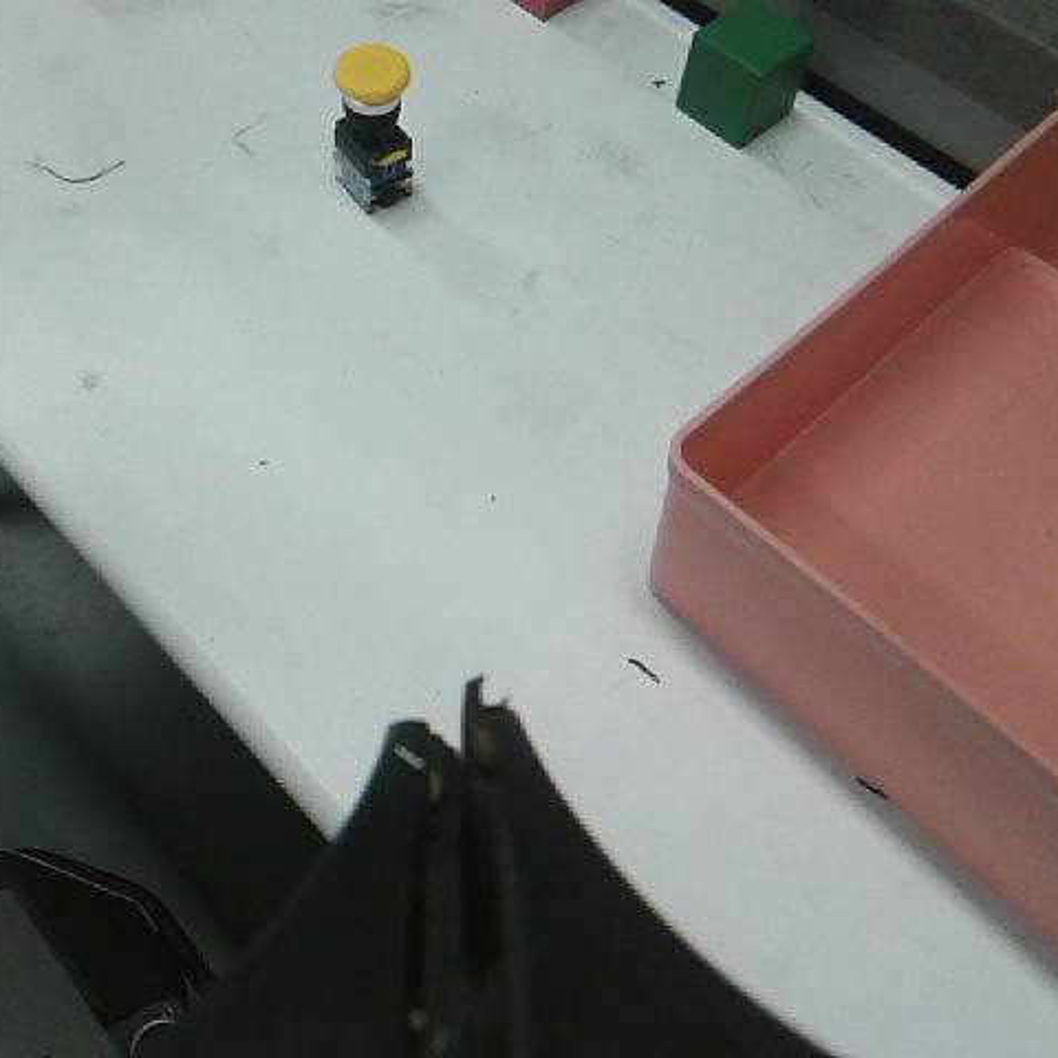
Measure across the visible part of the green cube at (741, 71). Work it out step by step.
Physical size ~ 6.4 cm
Edges: (692, 45), (791, 98)
Apparent size = sqrt((791 - 692)**2 + (98 - 45)**2) = 112 px
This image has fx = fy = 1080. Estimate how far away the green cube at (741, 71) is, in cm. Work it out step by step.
Distance from the camera = focal length * physical size / apparent size = 1080 * 6.4 / 112 = 61.7 cm
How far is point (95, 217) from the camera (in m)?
0.57
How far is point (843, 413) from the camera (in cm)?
51.5
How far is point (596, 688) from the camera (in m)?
0.45
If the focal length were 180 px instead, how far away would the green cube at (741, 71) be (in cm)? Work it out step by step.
Distance from the camera = focal length * physical size / apparent size = 180 * 6.4 / 112 = 10.3 cm
